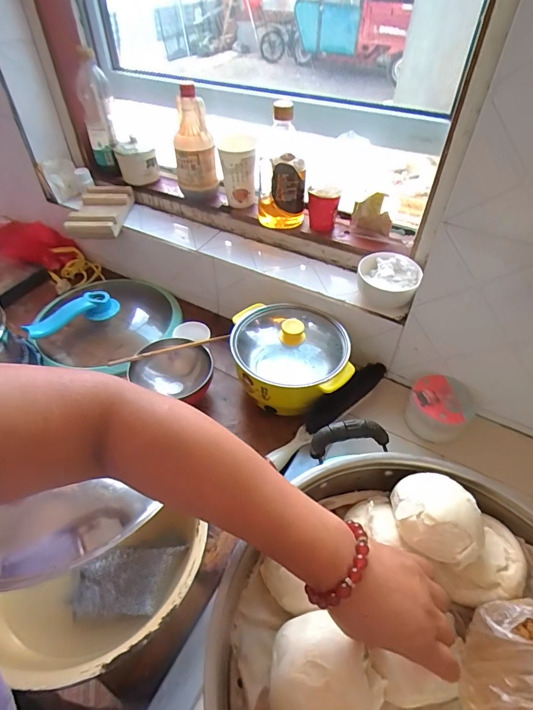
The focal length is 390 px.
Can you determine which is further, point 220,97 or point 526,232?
point 220,97

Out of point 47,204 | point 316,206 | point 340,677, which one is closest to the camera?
point 340,677

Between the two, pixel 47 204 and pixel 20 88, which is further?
pixel 47 204

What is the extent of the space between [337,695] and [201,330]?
59.8cm

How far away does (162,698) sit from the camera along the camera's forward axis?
42.1 centimetres

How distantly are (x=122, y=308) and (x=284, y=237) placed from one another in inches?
14.74

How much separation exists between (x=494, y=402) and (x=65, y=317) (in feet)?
2.570

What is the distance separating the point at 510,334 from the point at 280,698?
523 mm

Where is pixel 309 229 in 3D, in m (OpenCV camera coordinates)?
(0.087, -0.253, 0.793)

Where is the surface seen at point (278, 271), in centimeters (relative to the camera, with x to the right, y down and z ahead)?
(2.7, -18.7, 87.9)

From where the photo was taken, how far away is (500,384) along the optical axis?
63.3 centimetres

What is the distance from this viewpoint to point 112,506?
0.472 meters

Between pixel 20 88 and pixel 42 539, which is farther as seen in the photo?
pixel 20 88

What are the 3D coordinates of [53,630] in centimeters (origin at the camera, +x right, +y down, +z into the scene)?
(-24.9, 32.3, 45.9)

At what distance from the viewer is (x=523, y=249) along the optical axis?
0.494 metres

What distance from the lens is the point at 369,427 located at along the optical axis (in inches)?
16.21

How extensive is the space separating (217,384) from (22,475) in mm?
506

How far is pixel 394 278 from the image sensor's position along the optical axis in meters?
0.653

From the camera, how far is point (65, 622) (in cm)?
46.4

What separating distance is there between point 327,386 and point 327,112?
461 millimetres

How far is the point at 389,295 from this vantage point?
2.142 feet

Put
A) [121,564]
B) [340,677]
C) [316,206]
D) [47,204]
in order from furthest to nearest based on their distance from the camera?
[47,204] > [316,206] > [121,564] > [340,677]

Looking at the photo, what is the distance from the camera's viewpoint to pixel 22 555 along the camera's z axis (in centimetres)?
43.7
